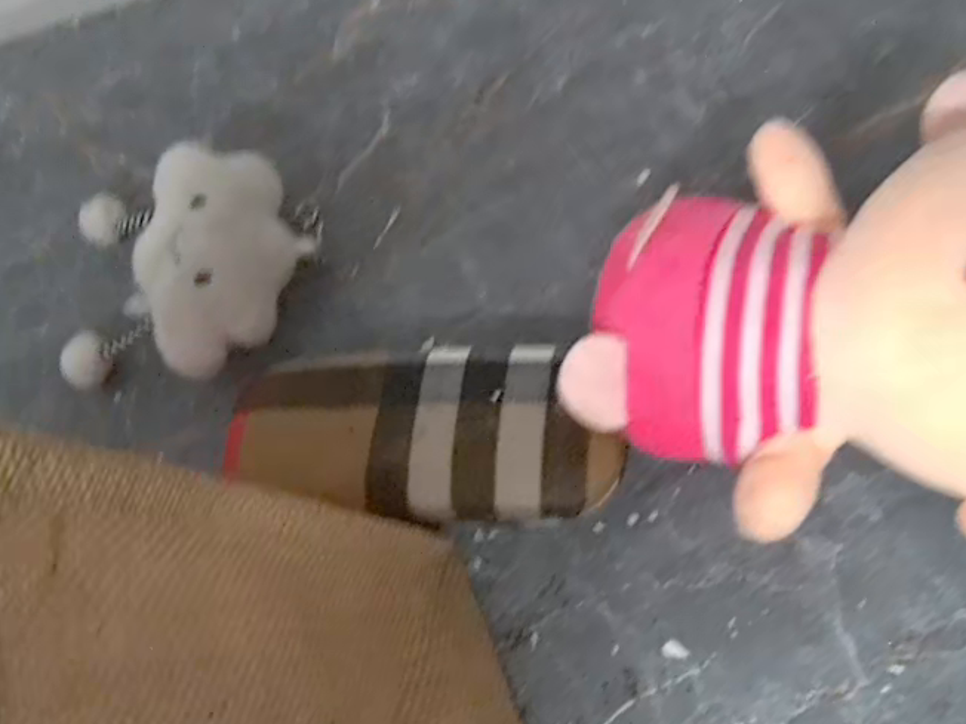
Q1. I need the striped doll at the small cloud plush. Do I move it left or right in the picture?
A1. left

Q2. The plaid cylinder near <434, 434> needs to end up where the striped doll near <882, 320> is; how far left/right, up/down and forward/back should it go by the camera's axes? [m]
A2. right: 0.139 / up: 0.036 / back: 0.074

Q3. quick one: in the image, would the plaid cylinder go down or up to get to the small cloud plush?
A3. up

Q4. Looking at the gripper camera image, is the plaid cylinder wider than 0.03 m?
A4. Yes

